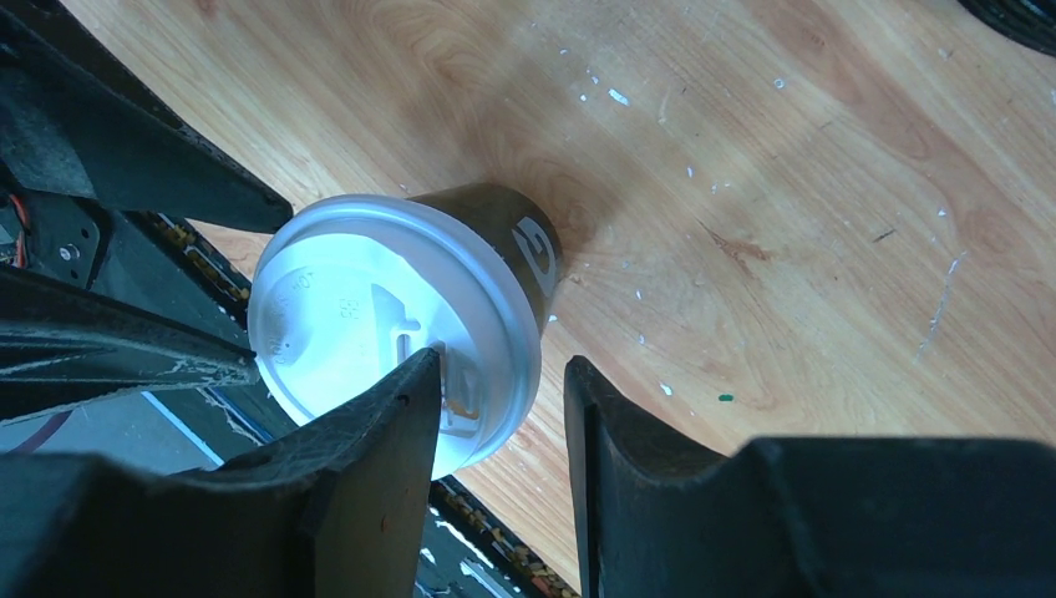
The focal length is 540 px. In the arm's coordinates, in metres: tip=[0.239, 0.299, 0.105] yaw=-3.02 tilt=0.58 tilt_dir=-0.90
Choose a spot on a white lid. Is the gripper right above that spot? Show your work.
White lid: pixel (382, 283)
Where the gripper would land: (501, 360)
Offset right in the picture ≈ -0.027 m
Offset up in the picture ≈ 0.024 m
Picture right, in the arm's axes = (cos(yaw), sin(yaw)) = (cos(-3.02), sin(-3.02)) = (-0.993, -0.121)
Picture up, in the arm's axes = (-sin(yaw), cos(yaw)) = (0.121, -0.993)
Move = offset right × picture right + offset up × picture up = -0.027 × (-0.993, -0.121) + 0.024 × (0.121, -0.993) = (0.030, -0.021) m
Goal = tip + move = (0.239, 0.299) + (0.030, -0.021) = (0.269, 0.278) m
Length of the move = √(0.030² + (-0.021)²) = 0.037 m
Lined up (within 0.02 m)? 0.037 ≥ 0.02, so no
